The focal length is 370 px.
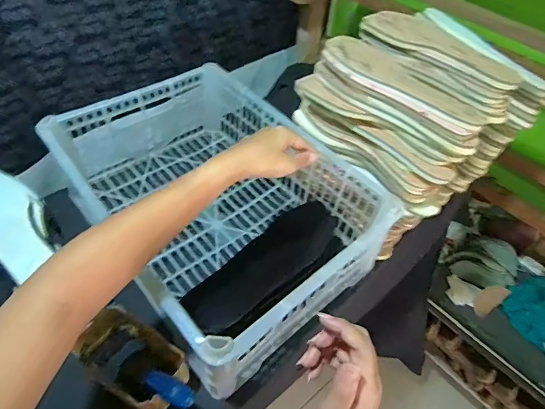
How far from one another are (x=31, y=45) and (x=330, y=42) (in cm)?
50.5

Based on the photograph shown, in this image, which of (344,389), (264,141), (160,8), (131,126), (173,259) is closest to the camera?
(344,389)

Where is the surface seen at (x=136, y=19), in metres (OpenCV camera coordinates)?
(-0.274, -0.371, 0.737)

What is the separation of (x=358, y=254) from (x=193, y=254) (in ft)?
0.814

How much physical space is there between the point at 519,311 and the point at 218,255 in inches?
27.95

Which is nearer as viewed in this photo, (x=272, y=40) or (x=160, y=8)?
(x=160, y=8)

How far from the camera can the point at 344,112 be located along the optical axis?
53.6 cm

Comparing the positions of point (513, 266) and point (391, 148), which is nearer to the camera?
point (391, 148)

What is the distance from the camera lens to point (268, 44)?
3.362 feet

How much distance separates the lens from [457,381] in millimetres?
1176

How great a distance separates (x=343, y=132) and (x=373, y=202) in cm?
11.6

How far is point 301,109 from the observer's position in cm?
60.1

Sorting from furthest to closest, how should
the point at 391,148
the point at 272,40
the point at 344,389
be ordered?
1. the point at 272,40
2. the point at 391,148
3. the point at 344,389

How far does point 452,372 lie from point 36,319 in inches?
50.13

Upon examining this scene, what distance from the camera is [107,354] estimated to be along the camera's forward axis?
46.2cm

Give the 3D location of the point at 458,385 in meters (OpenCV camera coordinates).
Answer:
(0.595, 0.580, 1.177)

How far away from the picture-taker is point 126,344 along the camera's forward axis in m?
0.475

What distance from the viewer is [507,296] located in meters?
0.843

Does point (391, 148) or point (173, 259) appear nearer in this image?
point (391, 148)

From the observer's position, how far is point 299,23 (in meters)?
1.031

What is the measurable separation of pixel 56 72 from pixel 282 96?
54.0 cm

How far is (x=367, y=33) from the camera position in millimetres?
577

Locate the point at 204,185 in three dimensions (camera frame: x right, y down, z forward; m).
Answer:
(-0.064, -0.018, 0.350)
